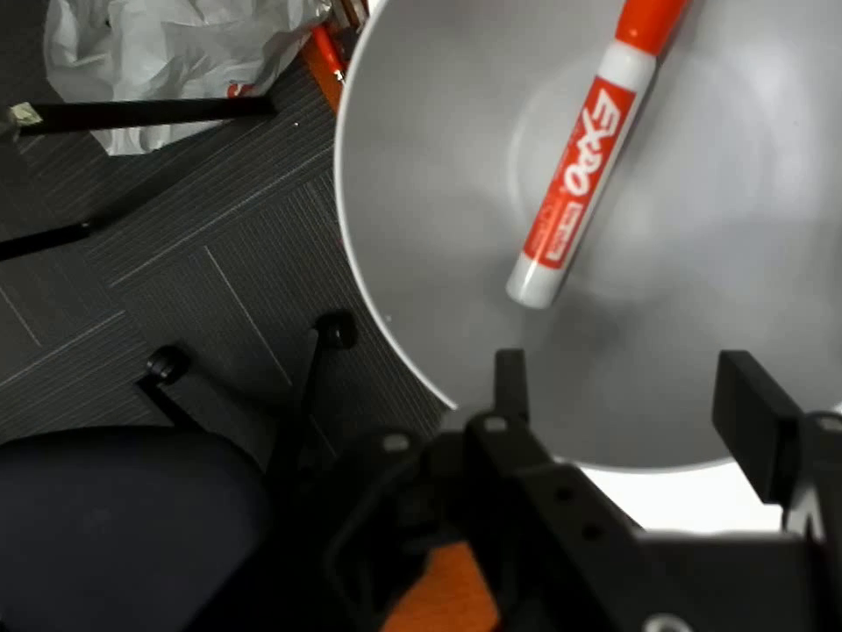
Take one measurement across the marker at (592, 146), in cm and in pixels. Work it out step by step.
Real size ≈ 1.7 cm
Edge pixels: (570, 137), (616, 157)
Size in the image = √((616 − 570)² + (157 − 137)²) = 50 px
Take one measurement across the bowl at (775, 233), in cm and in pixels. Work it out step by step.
Real size ≈ 12.9 cm
Edge pixels: (658, 72), (658, 467)
Size in the image = 467 − 72 = 395 px
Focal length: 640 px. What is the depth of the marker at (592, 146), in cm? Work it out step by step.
Depth = focal length × real size / size in the image = 640 × 1.7 / 50 = 21.8 cm
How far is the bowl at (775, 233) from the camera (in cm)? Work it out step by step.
Depth = focal length × real size / size in the image = 640 × 12.9 / 395 = 20.9 cm
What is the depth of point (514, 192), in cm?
23.7
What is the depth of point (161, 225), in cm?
116.9
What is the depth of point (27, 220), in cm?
124.5
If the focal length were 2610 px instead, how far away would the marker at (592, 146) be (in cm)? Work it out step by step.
Depth = focal length × real size / size in the image = 2610 × 1.7 / 50 = 88.7 cm
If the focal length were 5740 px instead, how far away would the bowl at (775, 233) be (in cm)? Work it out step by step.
Depth = focal length × real size / size in the image = 5740 × 12.9 / 395 = 187.5 cm
